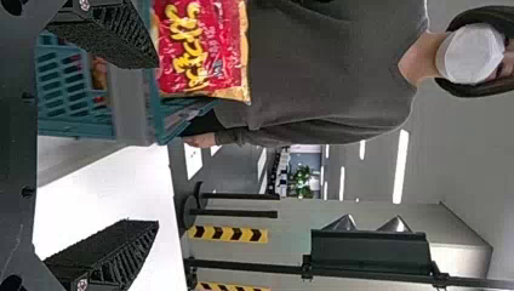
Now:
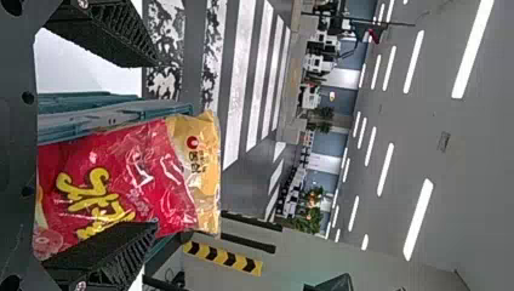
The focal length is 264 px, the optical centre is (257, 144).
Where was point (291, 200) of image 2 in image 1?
[281, 183]
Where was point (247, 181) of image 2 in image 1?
[236, 167]
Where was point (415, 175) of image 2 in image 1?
[391, 130]
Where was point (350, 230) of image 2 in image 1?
[342, 200]
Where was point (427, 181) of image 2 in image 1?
[402, 131]
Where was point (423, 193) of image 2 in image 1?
[401, 143]
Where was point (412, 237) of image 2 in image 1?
[399, 186]
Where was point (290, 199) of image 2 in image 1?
[279, 183]
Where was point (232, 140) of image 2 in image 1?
hidden
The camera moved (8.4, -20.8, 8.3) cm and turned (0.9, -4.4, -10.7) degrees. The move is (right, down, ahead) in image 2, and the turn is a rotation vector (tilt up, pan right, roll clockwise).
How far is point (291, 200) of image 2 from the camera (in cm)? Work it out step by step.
Same point in image 1: (281, 183)
Lens distortion: small
With the camera's turn undone = (281, 183) rotated by (-0.9, 4.4, 10.7) degrees = (293, 193)
Shift in y = 193 - 200 = -7 px, too small to triangulate
Depth by eye: about 988.6 cm
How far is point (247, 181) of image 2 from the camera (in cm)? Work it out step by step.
Same point in image 1: (236, 167)
Lens distortion: small
With the camera's turn undone = (236, 167) rotated by (-0.9, 4.4, 10.7) degrees = (252, 169)
Shift in y = 169 - 181 = -12 px
Pixels from centre = 169 - 144 = 25 px
Depth = (focal length * move down - pixels from centre * move ahead) / shift = (264 * (-20.8) - 25 * 8.3) / (-12) = (-5491.2 - 207.5) / (-12) = -5698.7 / (-12) = 474.9 cm
